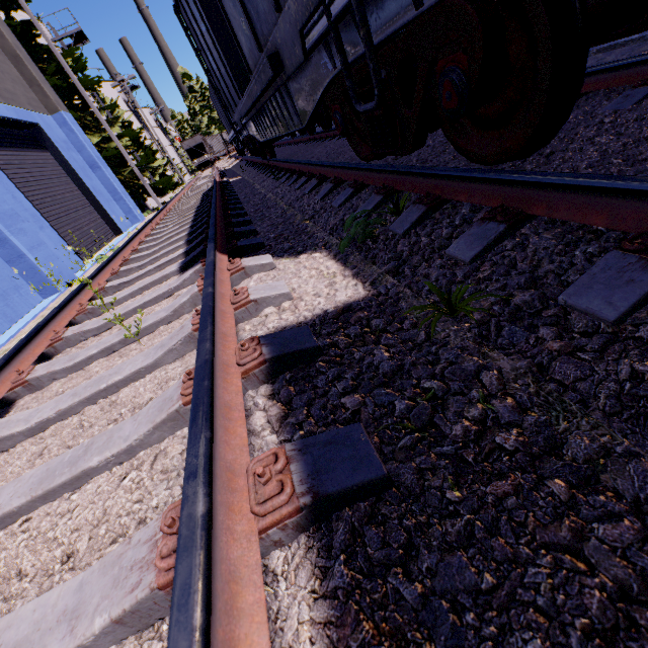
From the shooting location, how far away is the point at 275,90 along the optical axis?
4.36 metres

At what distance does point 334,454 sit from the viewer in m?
1.04

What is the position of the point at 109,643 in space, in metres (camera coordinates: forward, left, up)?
(0.94, 0.62, -0.93)

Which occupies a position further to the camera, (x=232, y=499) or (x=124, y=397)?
(x=124, y=397)

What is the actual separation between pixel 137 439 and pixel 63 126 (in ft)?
60.6

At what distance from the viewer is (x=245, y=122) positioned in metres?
8.75

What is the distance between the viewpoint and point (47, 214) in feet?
33.9

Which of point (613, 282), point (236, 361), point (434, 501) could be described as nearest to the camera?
point (434, 501)

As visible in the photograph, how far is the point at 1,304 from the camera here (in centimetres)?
656

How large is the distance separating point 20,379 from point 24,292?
20.5 feet

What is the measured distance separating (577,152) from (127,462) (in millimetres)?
3393

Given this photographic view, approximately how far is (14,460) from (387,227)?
10.1 ft

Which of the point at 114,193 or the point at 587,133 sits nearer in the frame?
the point at 587,133

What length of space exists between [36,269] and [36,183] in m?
5.47

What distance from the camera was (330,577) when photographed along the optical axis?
2.79 feet

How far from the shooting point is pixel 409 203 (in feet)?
9.36

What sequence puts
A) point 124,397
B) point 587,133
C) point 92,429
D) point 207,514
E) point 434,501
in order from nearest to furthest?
point 207,514 < point 434,501 < point 92,429 < point 124,397 < point 587,133

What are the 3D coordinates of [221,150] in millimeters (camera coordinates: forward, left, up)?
(63094, 20013, 33814)

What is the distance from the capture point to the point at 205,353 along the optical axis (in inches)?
56.9

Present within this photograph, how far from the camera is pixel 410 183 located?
114 inches

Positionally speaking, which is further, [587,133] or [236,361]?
[587,133]

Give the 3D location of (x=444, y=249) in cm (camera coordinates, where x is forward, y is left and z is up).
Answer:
(207, -77, 47)

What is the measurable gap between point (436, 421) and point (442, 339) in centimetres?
49
